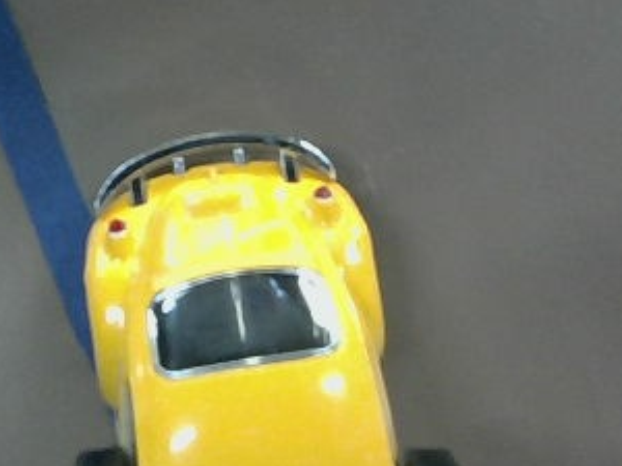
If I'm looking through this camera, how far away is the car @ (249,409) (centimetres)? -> 13.7 cm
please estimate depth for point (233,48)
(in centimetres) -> 17.3 cm
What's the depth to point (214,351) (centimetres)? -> 13.9 cm
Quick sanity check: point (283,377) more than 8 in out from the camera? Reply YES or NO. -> NO
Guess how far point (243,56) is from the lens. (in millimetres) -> 173 mm
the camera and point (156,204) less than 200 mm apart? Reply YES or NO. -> YES
